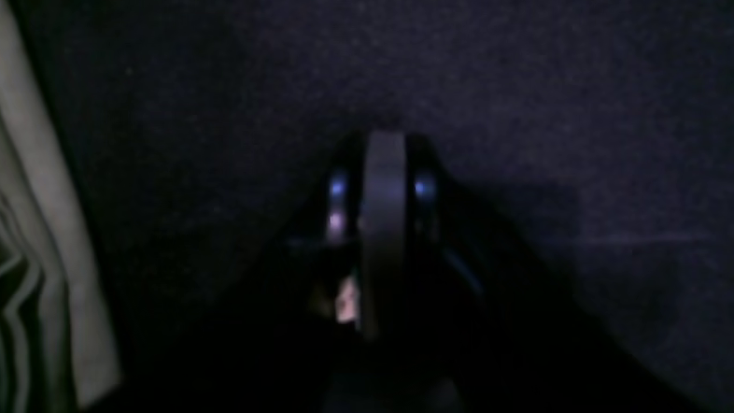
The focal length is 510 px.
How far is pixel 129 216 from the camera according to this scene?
129mm

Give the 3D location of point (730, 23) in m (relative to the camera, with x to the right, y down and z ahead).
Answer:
(0.074, -0.037, 0.100)

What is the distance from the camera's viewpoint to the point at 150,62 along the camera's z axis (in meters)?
0.120

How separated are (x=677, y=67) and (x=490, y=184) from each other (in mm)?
45

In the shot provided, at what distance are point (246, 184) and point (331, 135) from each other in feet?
0.078

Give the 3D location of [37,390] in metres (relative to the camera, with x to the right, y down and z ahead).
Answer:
(-0.084, 0.047, 0.134)

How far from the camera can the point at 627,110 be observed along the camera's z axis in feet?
0.348

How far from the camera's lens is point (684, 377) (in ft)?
0.382

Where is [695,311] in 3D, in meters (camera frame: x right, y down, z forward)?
(0.075, 0.024, 0.113)

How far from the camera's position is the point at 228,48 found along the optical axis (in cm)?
11.6

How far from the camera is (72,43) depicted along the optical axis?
4.79 inches

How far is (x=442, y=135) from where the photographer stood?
11.3cm

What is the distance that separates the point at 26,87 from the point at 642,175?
142 mm

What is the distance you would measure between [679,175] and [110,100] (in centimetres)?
13.0

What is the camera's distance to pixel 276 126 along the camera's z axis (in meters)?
0.118

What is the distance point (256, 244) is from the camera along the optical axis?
125mm

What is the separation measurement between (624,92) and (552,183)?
24 millimetres

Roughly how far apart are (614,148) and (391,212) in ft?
0.178
